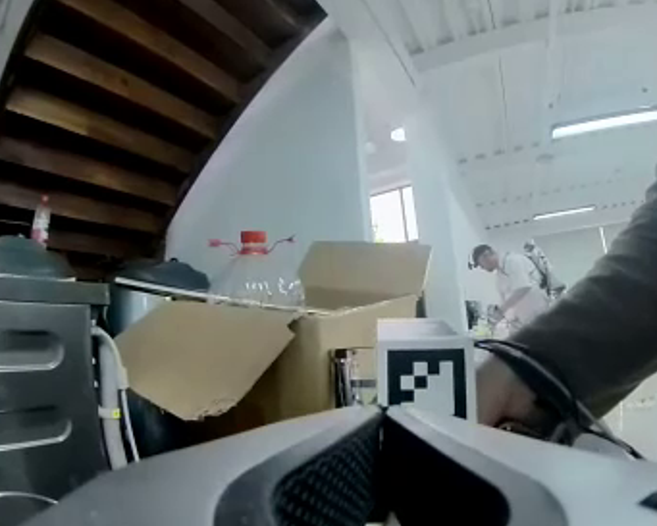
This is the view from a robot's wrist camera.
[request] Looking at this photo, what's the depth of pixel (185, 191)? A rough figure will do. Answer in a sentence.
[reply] The distance from the camera to pixel (185, 191) is 1.88 meters.
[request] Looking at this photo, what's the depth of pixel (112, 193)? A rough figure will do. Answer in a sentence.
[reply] The distance from the camera to pixel (112, 193) is 1.70 meters.
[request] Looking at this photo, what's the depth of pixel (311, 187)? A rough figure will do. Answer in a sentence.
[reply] The distance from the camera to pixel (311, 187) is 1.46 meters.
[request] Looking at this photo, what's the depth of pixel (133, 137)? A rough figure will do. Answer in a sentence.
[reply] The distance from the camera to pixel (133, 137) is 1.53 meters.
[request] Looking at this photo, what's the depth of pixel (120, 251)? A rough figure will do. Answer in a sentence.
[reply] The distance from the camera to pixel (120, 251) is 2.02 meters.
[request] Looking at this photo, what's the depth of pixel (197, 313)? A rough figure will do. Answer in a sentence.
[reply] The distance from the camera to pixel (197, 313) is 0.62 meters.
